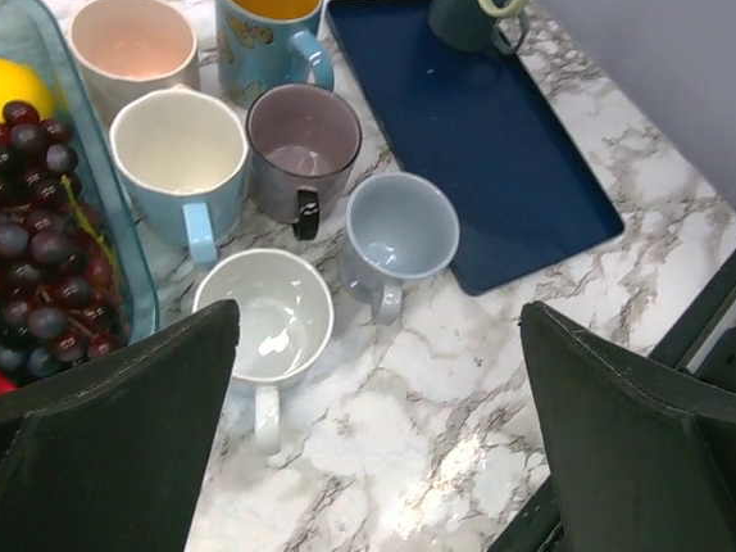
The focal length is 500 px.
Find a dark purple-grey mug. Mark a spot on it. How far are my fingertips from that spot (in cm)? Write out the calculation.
Where the fingertips would meet: pixel (378, 313), depth ≈ 14.9 cm
Dark purple-grey mug: pixel (303, 127), depth ≈ 43.5 cm
Ahead = object depth - fingertip depth = 43.5 - 14.9 = 28.6 cm
Right of the fingertips ≈ -7.7 cm
Down from the fingertips ≈ -12.5 cm
Straight-line distance = √(ahead² + right² + down²) = √(28.6² + (-7.7)² + (-12.5)²) = 32.1 cm
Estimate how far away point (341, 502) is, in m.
0.367
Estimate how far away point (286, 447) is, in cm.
37.1
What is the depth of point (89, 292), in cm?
31.5
